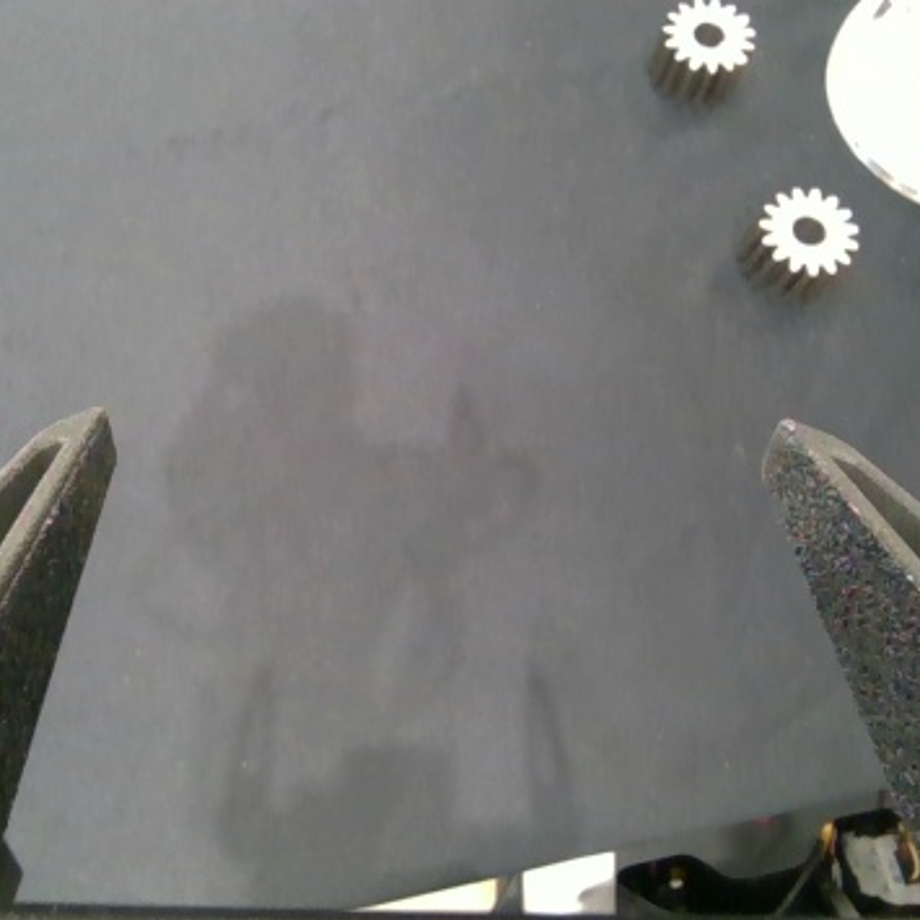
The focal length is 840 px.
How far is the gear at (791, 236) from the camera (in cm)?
36.1
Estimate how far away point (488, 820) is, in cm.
32.0
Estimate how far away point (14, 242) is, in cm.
38.5
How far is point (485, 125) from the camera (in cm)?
40.3
